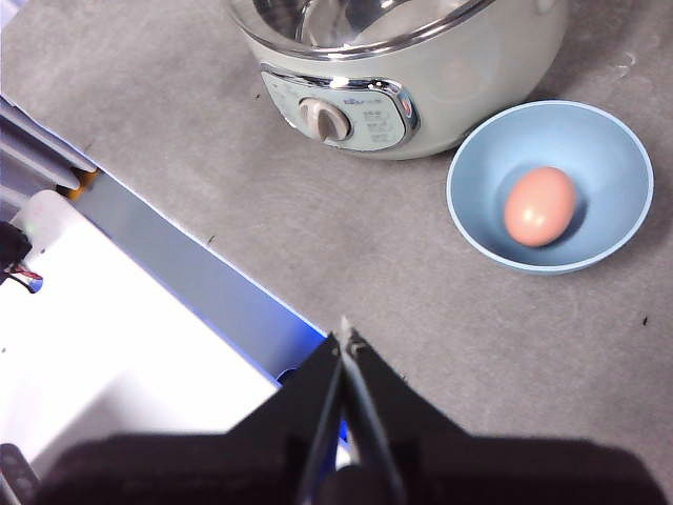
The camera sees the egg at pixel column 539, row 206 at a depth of 0.315 metres.
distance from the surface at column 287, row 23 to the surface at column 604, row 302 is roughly 0.316 metres
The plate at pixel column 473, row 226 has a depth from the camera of 0.333 metres.
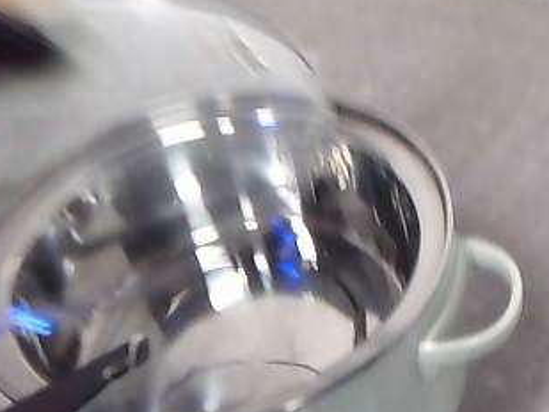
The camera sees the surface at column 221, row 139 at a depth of 0.485 metres.
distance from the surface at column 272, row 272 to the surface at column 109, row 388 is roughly 0.411 metres
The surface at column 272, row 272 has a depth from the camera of 0.521 metres.
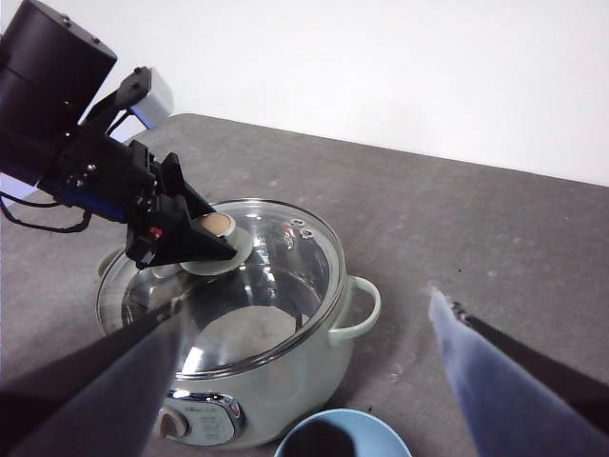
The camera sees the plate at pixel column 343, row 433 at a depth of 0.388 metres.
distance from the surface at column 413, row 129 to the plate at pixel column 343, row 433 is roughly 0.594 metres
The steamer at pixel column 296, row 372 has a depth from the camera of 0.365 metres.
